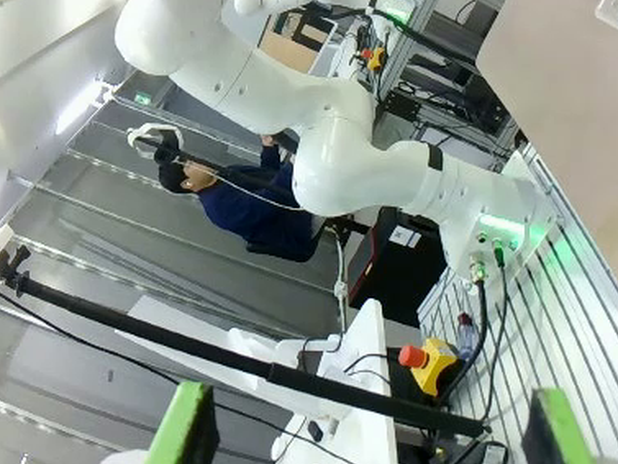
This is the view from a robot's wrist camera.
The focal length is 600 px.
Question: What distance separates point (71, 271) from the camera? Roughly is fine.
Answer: 394 centimeters

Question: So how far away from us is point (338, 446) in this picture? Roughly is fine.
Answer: 116 centimeters

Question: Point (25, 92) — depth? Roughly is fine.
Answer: 395 centimeters

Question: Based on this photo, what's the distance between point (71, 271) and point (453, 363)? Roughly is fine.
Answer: 352 centimeters

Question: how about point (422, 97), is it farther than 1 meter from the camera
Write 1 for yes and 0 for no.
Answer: 1

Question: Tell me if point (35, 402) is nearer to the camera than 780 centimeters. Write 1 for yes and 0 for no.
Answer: 1

